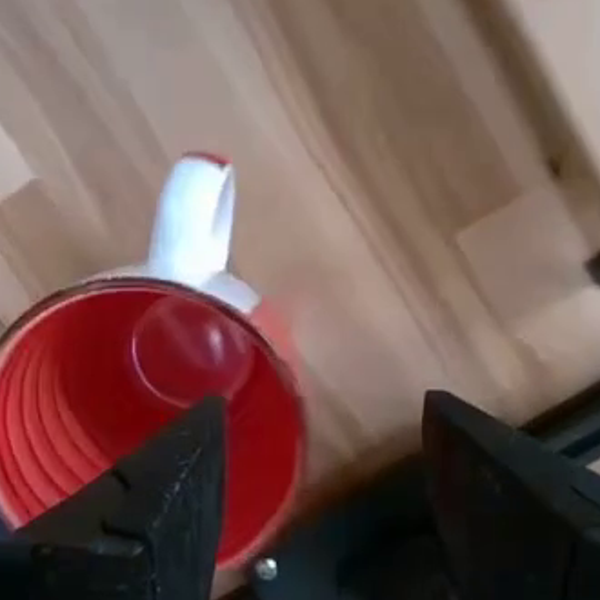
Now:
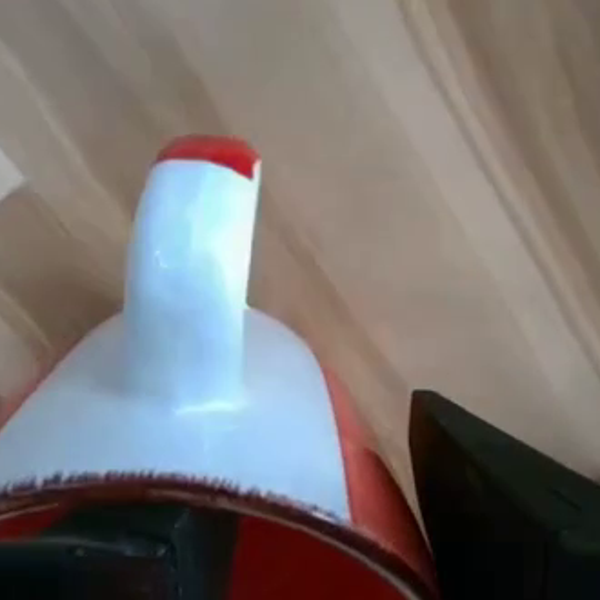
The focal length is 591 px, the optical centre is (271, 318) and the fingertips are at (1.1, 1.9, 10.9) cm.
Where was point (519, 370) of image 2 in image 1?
[362, 323]
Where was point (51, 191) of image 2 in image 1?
[50, 185]
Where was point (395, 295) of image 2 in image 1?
[276, 265]
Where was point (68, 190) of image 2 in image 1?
[60, 184]
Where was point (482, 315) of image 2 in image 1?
[335, 282]
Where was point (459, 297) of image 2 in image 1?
[318, 269]
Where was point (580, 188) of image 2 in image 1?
[398, 197]
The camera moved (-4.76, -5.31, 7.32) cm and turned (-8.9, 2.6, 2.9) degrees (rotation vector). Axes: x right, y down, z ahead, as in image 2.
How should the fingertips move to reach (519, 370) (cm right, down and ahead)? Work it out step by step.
In image 1: (362, 323)
Lens distortion: small
Corrected for the turn = (362, 323) rotated by (8.9, -2.6, -2.9) degrees = (333, 227)
Parallax in x = 333 - 519 = -186 px
Pixels from centre = 333 - 271 = 62 px
Depth = (focal length * move right - pixels from centre * move ahead) / parallax = (591 * (-4.76) - 62 * 7.32) / (-186) = (-2813.16 - 453.84) / (-186) = -3267 / (-186) = 17.6 cm
Right of the camera = (x - centre x) * depth / focal length = (519 - 271) * 17.6 / 591 = 7.4 cm
Down from the camera = (y - centre y) * depth / focal length = (370 - 318) * 17.6 / 591 = 1.5 cm
From the fingertips = (right, down, depth) - fingertips = (7.4, 1.5, 17.6) - (1.1, 1.9, 10.9) = (6.3, -0.4, 6.7) cm
Would the fingertips close on that exact spot? no
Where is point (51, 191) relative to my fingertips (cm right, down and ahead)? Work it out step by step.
In image 1: (50, 185)
Lens distortion: small
Corrected for the turn = (50, 185) rotated by (8.9, -2.6, -2.9) degrees = (-2, 94)
Parallax in y = 94 - 191 = -97 px
Pixels from centre = 94 - 318 = -224 px
Depth = (focal length * move down - pixels from centre * move ahead) / parallax = (591 * (-5.31) - (-224) * 7.32) / (-97) = (-3138.21 - (-1639.68)) / (-97) = -1498.53 / (-97) = 15.4 cm
Right of the camera = (x - centre x) * depth / focal length = (51 - 271) * 15.4 / 591 = -5.7 cm
Down from the camera = (y - centre y) * depth / focal length = (191 - 318) * 15.4 / 591 = -3.3 cm
From the fingertips = (right, down, depth) - fingertips = (-5.7, -3.3, 15.4) - (1.1, 1.9, 10.9) = (-6.8, -5.2, 4.5) cm
Would the fingertips close on that exact spot? no
